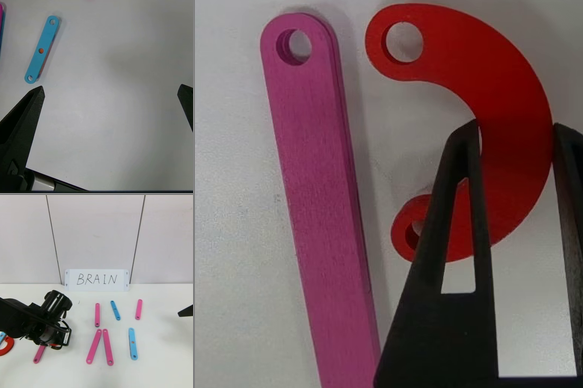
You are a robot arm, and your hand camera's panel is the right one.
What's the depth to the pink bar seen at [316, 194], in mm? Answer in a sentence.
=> Looking through the camera, the pink bar seen at [316, 194] is about 140mm away.
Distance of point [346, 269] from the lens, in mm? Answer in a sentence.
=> Point [346, 269] appears at a camera distance of 145mm.
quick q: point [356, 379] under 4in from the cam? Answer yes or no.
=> no
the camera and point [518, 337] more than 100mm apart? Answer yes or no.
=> yes
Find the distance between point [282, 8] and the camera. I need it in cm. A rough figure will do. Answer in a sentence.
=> From the lens, point [282, 8] is about 13cm away.
